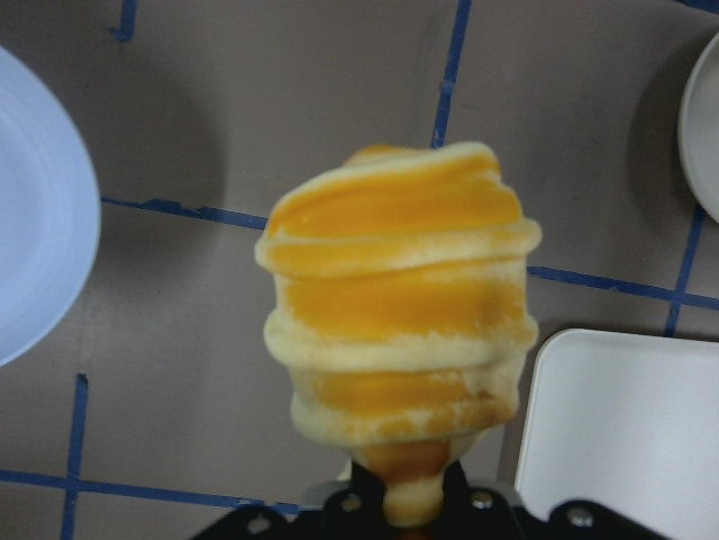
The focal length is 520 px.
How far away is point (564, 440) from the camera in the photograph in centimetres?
46.4

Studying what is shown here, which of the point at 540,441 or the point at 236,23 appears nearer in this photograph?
the point at 236,23

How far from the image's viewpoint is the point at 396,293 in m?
0.11

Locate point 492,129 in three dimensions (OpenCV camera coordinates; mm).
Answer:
(105, -113, 416)

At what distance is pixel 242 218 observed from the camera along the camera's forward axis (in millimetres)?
406

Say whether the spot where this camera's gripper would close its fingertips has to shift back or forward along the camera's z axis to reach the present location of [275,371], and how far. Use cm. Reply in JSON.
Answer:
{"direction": "forward", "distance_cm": 27.0}

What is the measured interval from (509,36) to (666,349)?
11.83 inches

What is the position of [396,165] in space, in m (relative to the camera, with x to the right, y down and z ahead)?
(0.008, -0.023, 0.115)

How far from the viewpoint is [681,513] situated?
19.25 inches

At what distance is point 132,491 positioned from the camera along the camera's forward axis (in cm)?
43.3

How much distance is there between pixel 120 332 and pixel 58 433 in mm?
99

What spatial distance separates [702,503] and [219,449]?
1.478ft

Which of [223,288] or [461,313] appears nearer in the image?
[461,313]

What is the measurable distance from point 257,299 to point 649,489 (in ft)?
1.31

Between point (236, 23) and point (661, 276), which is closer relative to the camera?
point (236, 23)

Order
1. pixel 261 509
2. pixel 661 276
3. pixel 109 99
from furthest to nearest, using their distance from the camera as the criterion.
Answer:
pixel 661 276 → pixel 109 99 → pixel 261 509

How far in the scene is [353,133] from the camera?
0.41 m

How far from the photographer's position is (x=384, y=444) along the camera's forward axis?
0.369ft

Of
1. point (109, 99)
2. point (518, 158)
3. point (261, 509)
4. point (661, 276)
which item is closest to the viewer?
point (261, 509)

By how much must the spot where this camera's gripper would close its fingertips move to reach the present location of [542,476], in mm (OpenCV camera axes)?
(150, 126, 307)

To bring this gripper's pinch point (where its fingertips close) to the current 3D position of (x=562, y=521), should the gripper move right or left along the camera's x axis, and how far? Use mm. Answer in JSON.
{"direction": "right", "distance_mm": 29}

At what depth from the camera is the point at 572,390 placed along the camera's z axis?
0.46 m

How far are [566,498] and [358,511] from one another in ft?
1.43

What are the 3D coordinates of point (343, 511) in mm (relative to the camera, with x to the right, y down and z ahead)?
(-4, 51, 110)

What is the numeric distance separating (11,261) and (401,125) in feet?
1.03

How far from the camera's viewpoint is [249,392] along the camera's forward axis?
0.43m

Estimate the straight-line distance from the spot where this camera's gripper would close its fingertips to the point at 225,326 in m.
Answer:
0.29
